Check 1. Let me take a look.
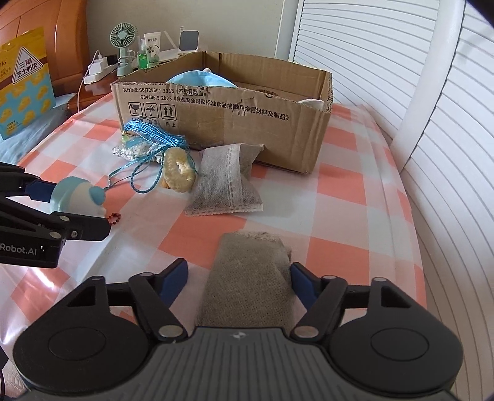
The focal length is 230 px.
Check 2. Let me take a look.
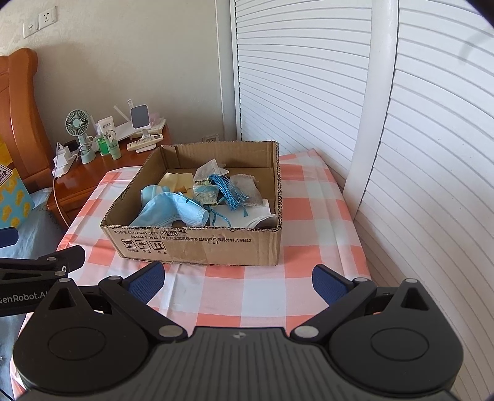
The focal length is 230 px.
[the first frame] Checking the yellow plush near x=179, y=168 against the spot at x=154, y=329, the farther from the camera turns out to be the yellow plush near x=179, y=168.
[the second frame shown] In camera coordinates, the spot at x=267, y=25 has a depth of 52.4cm.
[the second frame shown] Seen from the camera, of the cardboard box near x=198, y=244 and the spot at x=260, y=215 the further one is the spot at x=260, y=215.
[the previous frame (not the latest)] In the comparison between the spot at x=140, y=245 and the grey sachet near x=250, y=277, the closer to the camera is the grey sachet near x=250, y=277.
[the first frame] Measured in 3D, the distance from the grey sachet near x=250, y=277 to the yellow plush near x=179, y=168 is 11.4cm.
